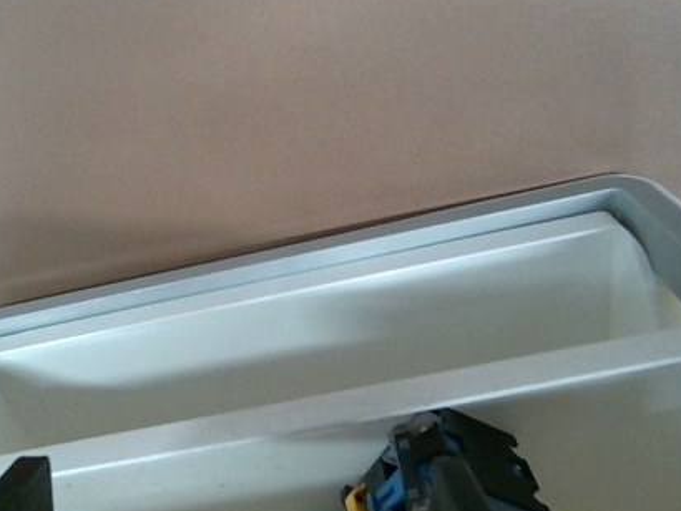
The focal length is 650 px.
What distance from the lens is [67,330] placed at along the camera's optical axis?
0.24 metres

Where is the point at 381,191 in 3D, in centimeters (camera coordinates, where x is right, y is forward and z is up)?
(1.5, 24.5, 2.4)

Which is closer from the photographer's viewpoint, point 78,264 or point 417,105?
point 417,105

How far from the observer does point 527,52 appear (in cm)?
22.0

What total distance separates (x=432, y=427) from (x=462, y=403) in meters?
0.01

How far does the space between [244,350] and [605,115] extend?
0.16 metres

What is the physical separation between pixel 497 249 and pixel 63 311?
0.17 meters

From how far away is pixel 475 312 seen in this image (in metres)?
0.24

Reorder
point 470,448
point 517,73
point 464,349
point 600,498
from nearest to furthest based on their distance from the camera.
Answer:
point 470,448 < point 600,498 < point 517,73 < point 464,349

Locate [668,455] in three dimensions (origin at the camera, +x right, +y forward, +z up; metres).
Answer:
(0.095, 0.195, -0.058)

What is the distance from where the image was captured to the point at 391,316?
0.24 meters

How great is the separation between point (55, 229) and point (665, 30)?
0.749ft

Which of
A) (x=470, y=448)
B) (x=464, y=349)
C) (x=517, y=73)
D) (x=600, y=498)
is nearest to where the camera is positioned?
(x=470, y=448)

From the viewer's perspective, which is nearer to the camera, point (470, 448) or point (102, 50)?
point (470, 448)

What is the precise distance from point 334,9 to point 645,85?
4.34 inches

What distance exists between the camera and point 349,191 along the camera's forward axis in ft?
0.80

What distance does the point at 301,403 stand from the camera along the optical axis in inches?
7.34

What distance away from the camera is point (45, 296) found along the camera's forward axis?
0.856ft

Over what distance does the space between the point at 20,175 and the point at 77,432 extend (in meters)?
0.11

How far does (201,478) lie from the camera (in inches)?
7.46

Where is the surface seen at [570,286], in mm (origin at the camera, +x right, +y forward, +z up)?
(83, 242, -11)

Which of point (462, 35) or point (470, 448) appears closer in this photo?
point (470, 448)

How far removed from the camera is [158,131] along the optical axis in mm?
226
